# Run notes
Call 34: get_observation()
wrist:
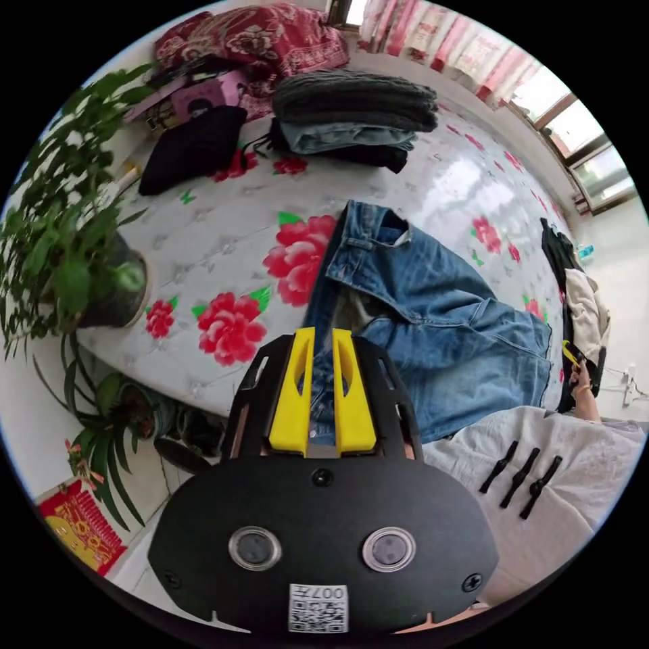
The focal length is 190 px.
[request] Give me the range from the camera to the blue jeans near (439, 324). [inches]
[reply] 12.3 inches
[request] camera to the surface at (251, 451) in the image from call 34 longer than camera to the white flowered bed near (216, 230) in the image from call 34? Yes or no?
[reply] no
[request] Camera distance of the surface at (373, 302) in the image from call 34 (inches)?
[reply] 12.2 inches
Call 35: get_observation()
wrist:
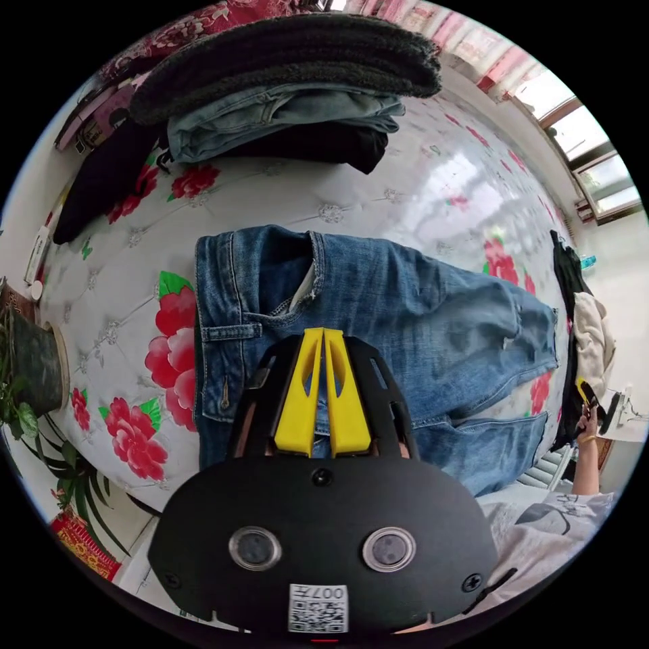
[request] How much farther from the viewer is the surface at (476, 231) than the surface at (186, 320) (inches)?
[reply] 3.9 inches
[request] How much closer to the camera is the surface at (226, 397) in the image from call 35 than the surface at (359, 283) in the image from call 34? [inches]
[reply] 5.7 inches
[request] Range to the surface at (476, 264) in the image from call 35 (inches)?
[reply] 10.7 inches
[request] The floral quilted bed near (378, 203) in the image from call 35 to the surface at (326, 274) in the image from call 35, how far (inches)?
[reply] 6.7 inches
